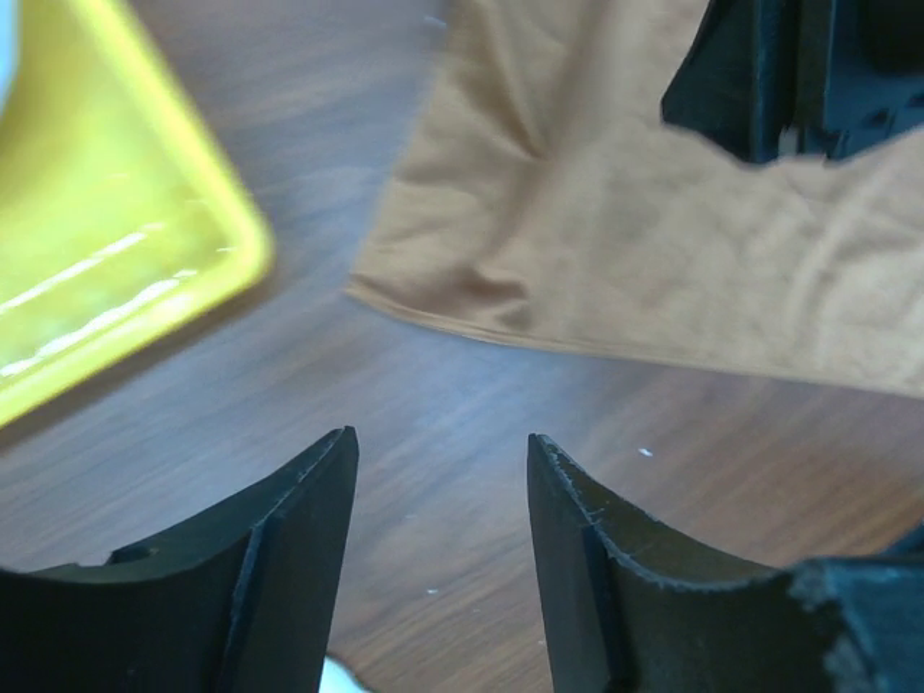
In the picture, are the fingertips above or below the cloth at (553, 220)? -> In the picture, the fingertips are below the cloth at (553, 220).
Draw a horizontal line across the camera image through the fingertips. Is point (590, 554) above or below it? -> In the camera image, point (590, 554) is below the fingertips.
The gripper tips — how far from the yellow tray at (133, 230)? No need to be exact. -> Straight-line range from the fingertips to the yellow tray at (133, 230): 0.21 m.
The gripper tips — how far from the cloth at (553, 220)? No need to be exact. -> Straight-line range from the fingertips to the cloth at (553, 220): 0.20 m.
